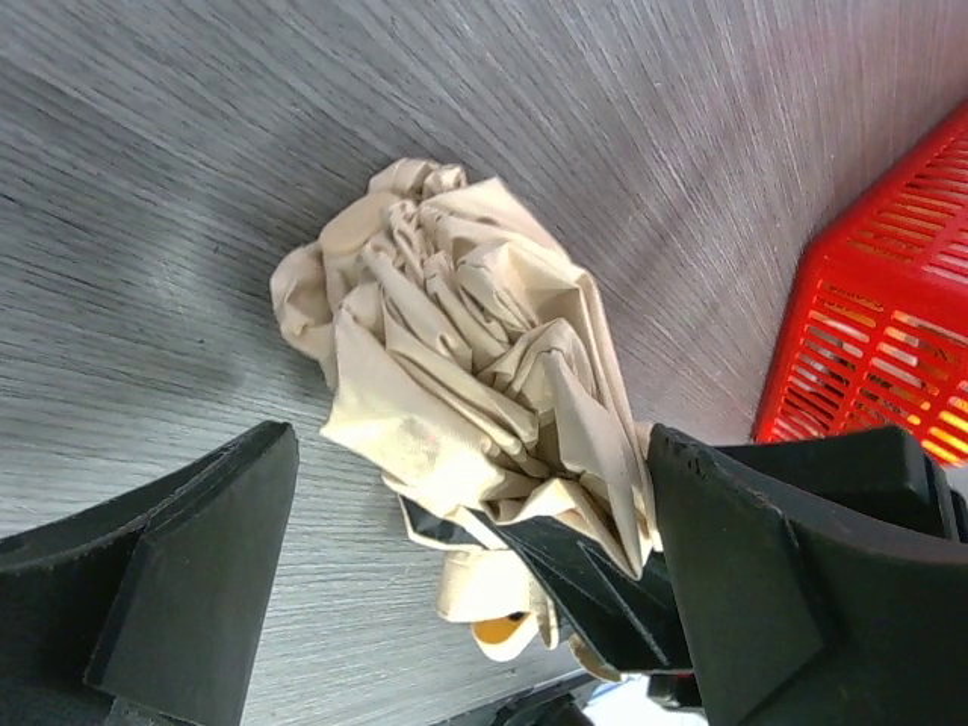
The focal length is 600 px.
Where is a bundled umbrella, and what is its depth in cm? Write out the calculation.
Pixel: (456, 331)
Endpoints: (379, 466), (604, 318)
Apparent size = √((604 - 379)² + (466 - 318)²) = 269 px
Physical size ≈ 6.4 cm
Distance = focal length × physical size / apparent size = 600 × 6.4 / 269 = 14.3 cm
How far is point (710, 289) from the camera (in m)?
0.333
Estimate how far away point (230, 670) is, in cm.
10.8
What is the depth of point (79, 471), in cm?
13.9
